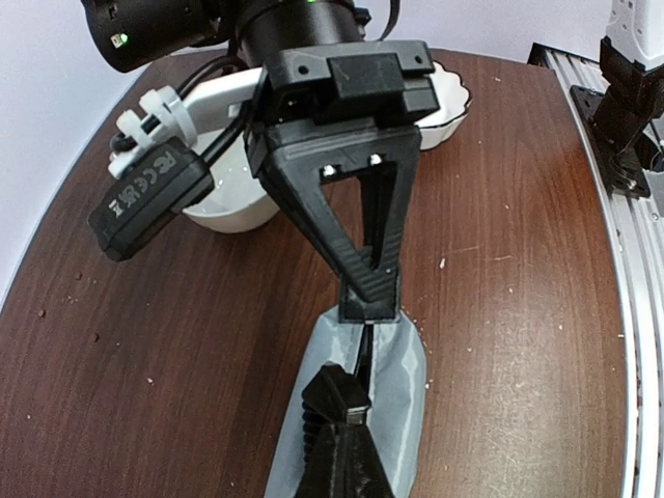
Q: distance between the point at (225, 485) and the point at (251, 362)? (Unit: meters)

about 0.102 m

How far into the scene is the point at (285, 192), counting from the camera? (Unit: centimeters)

about 13.5 cm

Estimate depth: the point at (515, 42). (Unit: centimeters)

about 46.0 cm

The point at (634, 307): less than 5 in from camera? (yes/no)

no

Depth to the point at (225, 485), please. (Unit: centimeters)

about 21.8 cm

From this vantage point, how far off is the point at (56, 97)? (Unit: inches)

about 14.6 in

